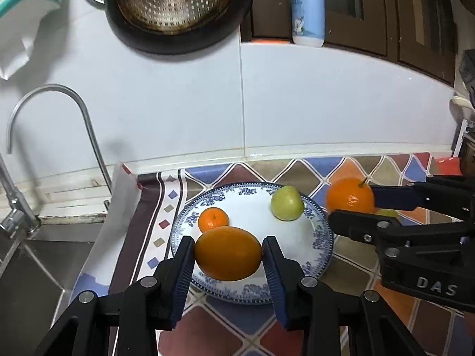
**Question:** is the green apple at [288, 206] thinner than 2.4 cm across
(yes/no)
**Answer:** No.

**Question:** What's the camera's distance to the green apple at [288, 206]? I need it in centimetres. Round it.
**Answer:** Approximately 28 cm.

**Question:** how far apart the green apple at [288, 206] and the blue-and-white plate at [303, 239]
I need it in centimetres. Round it.
**Answer:** They're about 5 cm apart.

**Question:** depth of the blue-and-white plate at [303, 239]
I need it in centimetres. Round it.
**Answer:** Estimated at 27 cm.

